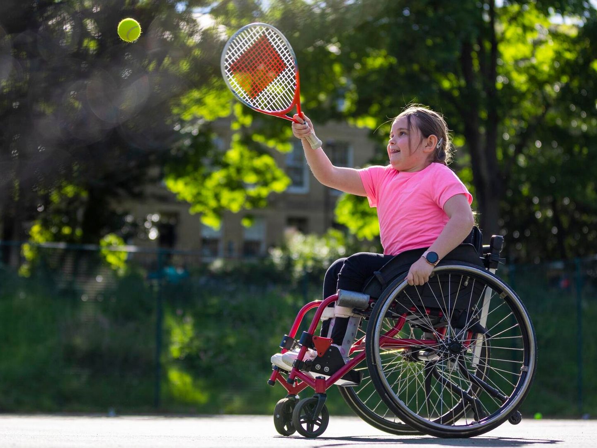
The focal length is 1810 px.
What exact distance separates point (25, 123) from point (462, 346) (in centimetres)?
877

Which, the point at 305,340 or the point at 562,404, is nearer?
the point at 305,340

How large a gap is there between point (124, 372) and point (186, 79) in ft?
16.0

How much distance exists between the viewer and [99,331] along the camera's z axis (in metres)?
21.3

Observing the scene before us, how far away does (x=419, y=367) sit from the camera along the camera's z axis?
9828mm

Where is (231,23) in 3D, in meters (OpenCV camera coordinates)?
(-0.66, -1.97, 17.70)

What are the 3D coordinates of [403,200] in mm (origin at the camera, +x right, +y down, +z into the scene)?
(523, -117, 9046)

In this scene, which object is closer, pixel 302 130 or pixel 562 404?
pixel 302 130

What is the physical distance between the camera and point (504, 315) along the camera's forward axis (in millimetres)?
17915

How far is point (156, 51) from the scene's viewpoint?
1691 cm

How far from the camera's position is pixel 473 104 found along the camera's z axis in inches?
1194

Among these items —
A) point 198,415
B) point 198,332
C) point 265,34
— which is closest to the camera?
point 265,34

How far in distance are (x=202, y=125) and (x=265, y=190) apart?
6.34 meters

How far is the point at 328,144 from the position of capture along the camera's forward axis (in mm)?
75019

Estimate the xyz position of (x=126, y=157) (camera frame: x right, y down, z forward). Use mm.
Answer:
(-2141, -834, 22524)

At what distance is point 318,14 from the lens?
21.4m

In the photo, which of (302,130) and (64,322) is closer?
(302,130)

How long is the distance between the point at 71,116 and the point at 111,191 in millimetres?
21343

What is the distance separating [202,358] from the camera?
73.6 ft

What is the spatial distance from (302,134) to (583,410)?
40.4 ft

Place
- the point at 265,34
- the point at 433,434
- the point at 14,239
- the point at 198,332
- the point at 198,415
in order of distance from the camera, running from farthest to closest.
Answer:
the point at 14,239 > the point at 198,332 > the point at 198,415 > the point at 265,34 > the point at 433,434

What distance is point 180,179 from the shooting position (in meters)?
39.1

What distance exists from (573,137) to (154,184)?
10.3 metres
